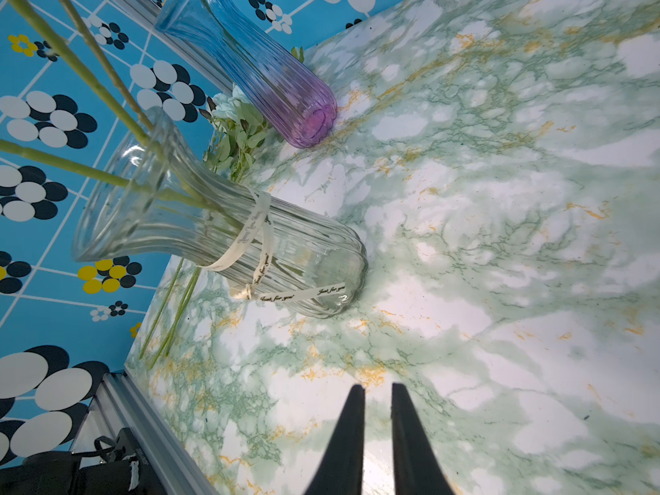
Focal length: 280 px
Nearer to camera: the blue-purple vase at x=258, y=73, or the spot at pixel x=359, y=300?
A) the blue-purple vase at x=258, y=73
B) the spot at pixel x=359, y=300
B

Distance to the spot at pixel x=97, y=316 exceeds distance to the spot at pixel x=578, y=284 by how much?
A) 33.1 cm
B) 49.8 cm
B

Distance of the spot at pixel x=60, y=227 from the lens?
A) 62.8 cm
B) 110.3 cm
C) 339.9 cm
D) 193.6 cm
A

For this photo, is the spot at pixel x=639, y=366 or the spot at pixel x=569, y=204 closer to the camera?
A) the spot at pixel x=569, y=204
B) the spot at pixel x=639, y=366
B

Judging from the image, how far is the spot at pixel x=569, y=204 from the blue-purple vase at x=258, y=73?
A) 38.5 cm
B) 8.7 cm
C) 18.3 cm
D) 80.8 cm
A

